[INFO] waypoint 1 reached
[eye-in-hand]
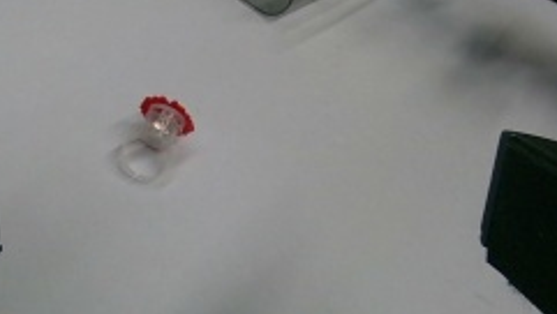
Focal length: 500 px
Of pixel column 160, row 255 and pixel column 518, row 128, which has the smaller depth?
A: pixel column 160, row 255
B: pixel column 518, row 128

A

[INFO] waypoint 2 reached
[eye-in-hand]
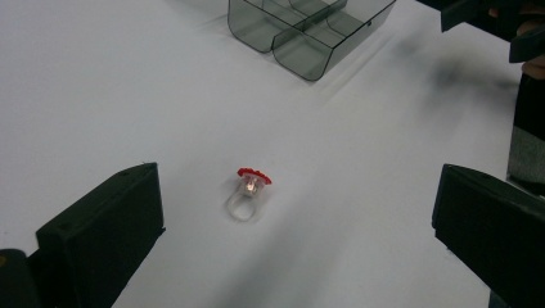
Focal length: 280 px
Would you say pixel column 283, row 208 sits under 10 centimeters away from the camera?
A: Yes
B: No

B

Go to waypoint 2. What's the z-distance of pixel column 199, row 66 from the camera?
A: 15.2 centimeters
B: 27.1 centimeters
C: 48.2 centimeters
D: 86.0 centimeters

B

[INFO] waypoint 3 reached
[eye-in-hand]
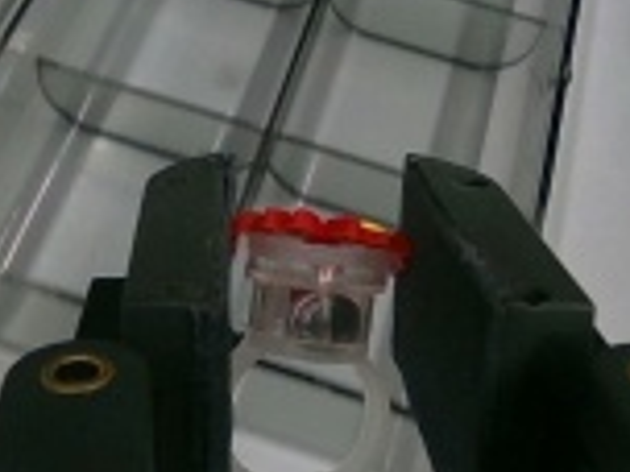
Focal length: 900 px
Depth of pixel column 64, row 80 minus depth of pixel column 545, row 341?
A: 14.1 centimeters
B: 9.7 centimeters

A

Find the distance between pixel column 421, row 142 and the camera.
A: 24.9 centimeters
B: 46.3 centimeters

A

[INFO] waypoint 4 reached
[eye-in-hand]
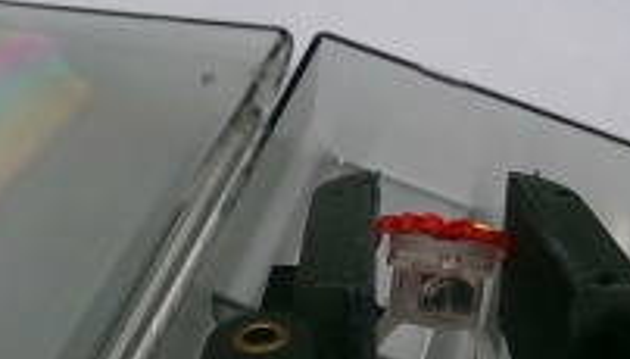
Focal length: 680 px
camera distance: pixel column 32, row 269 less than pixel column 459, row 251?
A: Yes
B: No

B

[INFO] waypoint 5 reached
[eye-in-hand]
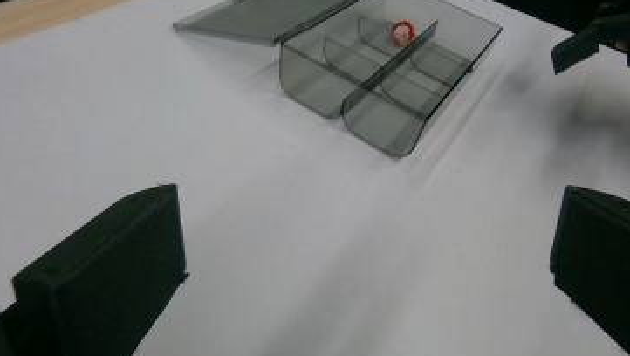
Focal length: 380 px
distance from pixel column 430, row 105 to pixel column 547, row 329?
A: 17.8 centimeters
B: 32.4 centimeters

A

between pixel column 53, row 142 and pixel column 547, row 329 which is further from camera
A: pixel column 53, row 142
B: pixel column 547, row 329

A

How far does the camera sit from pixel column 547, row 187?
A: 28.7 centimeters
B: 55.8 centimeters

A

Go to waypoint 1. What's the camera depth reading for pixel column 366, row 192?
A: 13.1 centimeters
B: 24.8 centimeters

B

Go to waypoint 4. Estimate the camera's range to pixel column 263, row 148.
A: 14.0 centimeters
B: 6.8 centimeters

A

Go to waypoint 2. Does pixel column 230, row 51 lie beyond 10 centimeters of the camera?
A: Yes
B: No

A

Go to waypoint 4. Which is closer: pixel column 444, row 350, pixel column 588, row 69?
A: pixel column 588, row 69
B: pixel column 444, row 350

B

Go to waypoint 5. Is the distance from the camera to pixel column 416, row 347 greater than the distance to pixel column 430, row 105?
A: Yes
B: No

B

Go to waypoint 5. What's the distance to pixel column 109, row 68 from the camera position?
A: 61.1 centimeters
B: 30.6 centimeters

B

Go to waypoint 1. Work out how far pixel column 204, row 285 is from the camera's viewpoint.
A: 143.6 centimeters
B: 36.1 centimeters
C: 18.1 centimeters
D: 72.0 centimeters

C

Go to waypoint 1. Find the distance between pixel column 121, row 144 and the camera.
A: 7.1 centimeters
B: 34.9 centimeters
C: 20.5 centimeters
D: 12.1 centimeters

C

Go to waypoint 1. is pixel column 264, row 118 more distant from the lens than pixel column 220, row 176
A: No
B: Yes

B

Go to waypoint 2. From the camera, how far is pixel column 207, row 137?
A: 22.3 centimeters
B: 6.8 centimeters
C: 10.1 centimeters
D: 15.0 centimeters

A

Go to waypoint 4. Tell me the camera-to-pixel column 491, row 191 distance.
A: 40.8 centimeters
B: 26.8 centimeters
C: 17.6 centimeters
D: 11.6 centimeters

C

